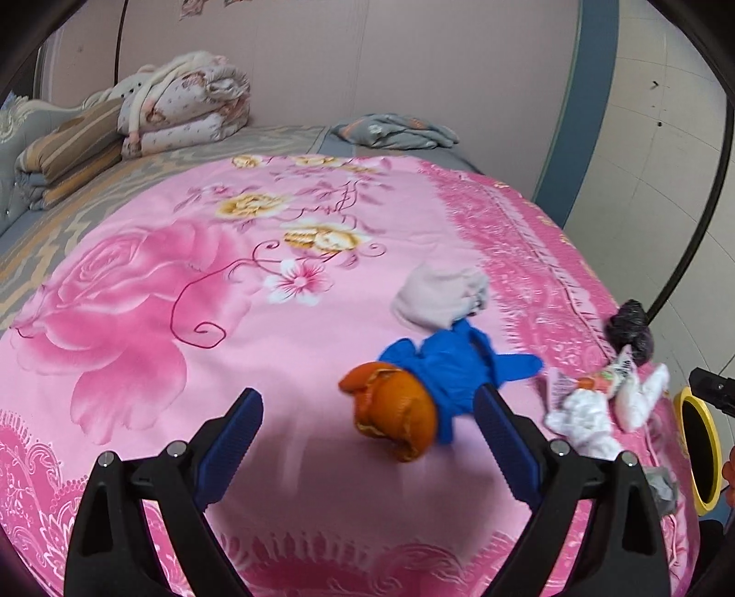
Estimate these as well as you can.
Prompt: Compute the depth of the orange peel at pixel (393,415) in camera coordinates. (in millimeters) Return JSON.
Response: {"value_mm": 141}

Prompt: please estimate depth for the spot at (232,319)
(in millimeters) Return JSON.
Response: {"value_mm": 216}

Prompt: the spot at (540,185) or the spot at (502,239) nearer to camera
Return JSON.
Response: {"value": "spot at (502,239)"}

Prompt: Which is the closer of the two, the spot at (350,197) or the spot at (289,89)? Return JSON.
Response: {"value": "spot at (350,197)"}

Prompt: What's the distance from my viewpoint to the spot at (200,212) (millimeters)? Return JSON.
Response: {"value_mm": 324}

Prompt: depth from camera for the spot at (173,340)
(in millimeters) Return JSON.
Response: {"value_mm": 184}

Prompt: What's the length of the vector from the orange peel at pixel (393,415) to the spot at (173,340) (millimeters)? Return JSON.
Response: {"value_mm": 175}

